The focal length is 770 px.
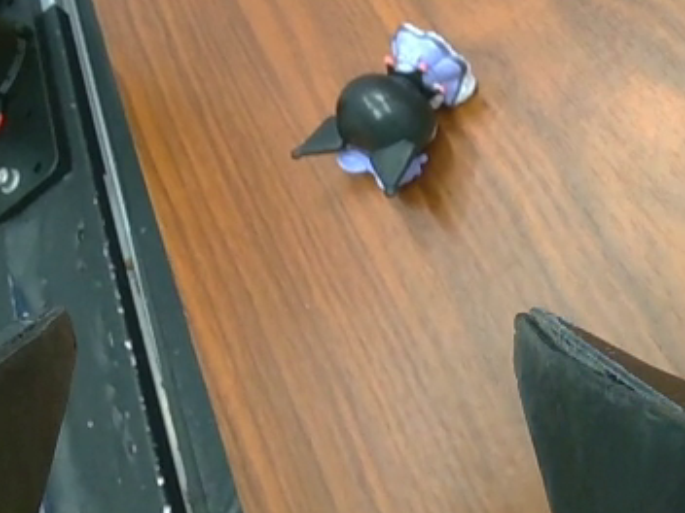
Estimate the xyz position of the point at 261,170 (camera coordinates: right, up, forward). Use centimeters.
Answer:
(-3.5, 3.7, 32.2)

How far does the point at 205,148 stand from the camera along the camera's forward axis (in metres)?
0.344

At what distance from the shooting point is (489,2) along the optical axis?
0.291 m

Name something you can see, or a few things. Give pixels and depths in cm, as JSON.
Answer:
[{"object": "dark toy", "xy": [388, 119], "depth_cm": 26.2}, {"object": "arm bases", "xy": [22, 123], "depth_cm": 40.3}]

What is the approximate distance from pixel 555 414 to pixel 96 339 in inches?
10.01

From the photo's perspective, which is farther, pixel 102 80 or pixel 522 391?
pixel 102 80

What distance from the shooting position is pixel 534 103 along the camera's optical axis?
269mm

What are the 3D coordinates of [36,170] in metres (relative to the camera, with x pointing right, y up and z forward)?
(-0.159, 0.045, 0.386)

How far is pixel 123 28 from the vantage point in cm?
40.6

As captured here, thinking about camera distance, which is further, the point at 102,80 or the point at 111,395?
the point at 102,80

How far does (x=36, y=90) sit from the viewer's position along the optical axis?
0.406 meters

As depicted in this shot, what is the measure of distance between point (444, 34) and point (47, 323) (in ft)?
0.694

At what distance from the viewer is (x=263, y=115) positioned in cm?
33.2

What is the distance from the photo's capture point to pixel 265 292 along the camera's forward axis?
0.989 feet

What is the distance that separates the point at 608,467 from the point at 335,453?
166 millimetres

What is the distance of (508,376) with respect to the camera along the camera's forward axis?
244 mm

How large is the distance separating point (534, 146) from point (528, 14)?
0.054 meters

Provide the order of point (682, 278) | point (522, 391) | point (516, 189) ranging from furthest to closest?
point (516, 189)
point (682, 278)
point (522, 391)
